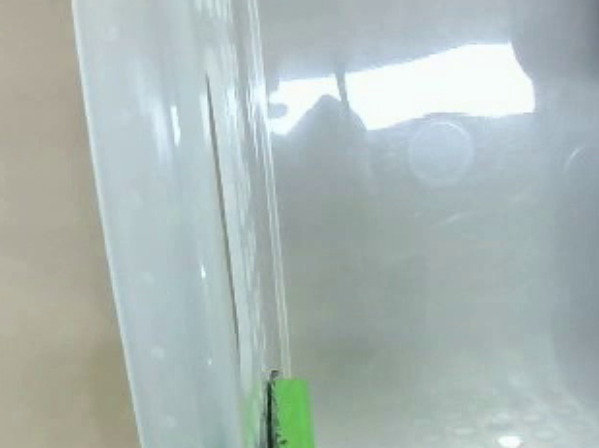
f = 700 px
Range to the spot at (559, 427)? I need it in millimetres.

That's 188 mm.

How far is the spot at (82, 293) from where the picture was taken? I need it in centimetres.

About 17.4 cm.

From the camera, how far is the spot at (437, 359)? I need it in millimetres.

183 mm or so.

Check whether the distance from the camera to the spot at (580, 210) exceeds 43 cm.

no

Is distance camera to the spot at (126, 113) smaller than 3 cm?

no

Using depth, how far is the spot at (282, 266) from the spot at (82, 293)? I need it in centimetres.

Best guess: 5.2 cm.

